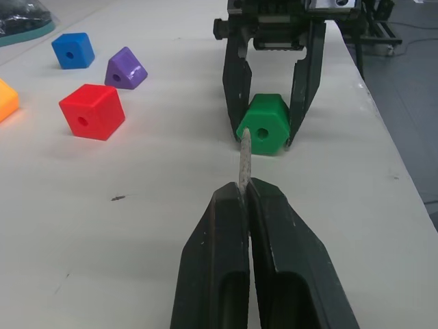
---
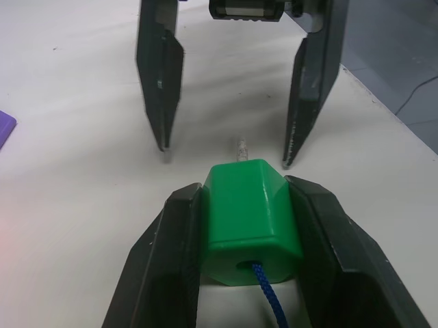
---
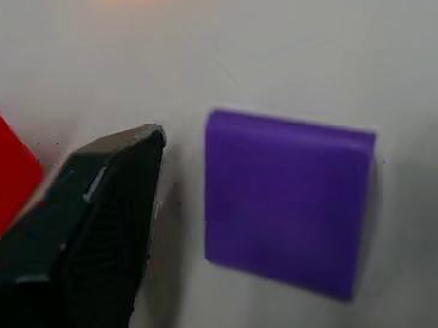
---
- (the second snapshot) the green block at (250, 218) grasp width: 2.7 cm.
